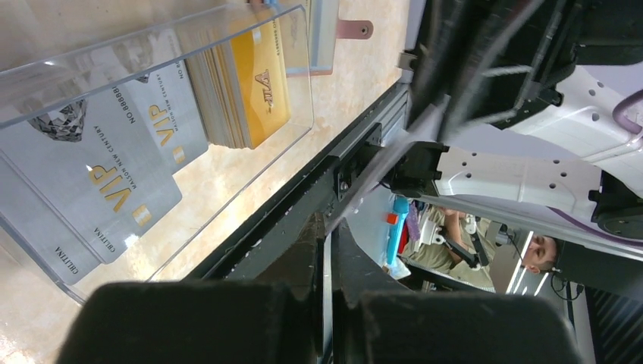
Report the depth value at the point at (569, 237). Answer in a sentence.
The camera is 67.1 centimetres from the point at (569, 237).
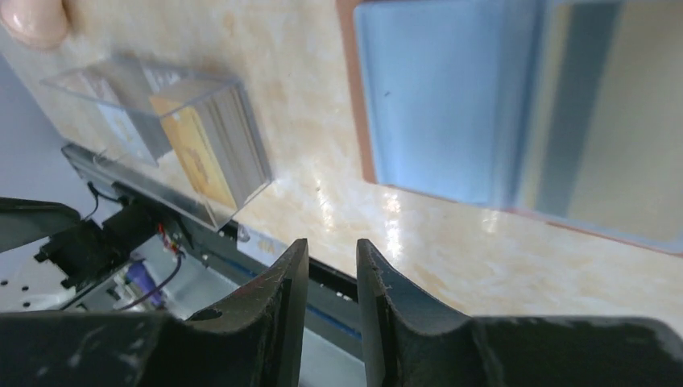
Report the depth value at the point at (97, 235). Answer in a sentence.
The camera is 49.1 centimetres from the point at (97, 235).
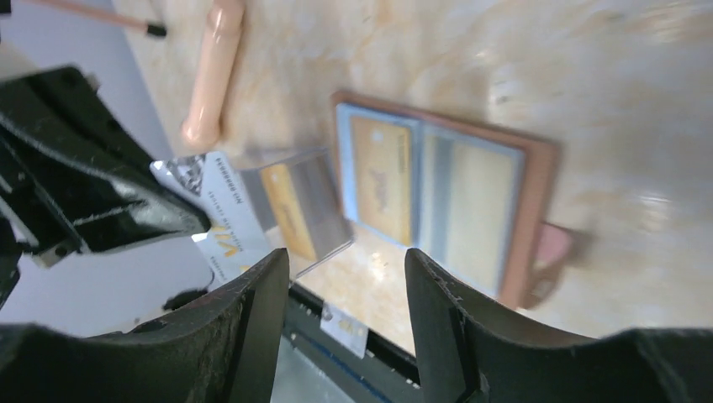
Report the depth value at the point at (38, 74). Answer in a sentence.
The camera is 19.0 centimetres from the point at (38, 74).
